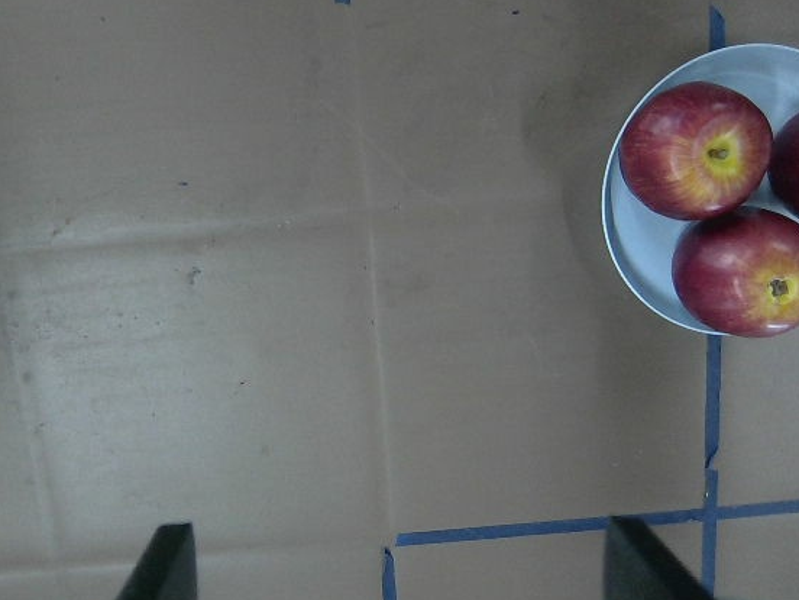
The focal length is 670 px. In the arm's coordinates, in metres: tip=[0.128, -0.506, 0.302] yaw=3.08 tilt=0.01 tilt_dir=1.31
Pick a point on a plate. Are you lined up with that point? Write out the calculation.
Plate: pixel (766, 73)
Where the gripper would land: (365, 325)
Error right in the picture ≈ 0.257 m
Error up in the picture ≈ 0.157 m
Picture right, in the arm's axes = (cos(yaw), sin(yaw)) = (cos(3.08), sin(3.08)) = (-0.998, 0.062)
Picture up, in the arm's axes = (-sin(yaw), cos(yaw)) = (-0.062, -0.998)
Move = error right × picture right + error up × picture up = 0.257 × (-0.998, 0.062) + 0.157 × (-0.062, -0.998) = (-0.266, -0.141) m
Target = tip + move = (0.128, -0.506) + (-0.266, -0.141) = (-0.138, -0.647) m
Length of the move = √((-0.266)² + (-0.141)²) = 0.301 m
Lined up (within 0.02 m)? 0.301 ≥ 0.02, so no
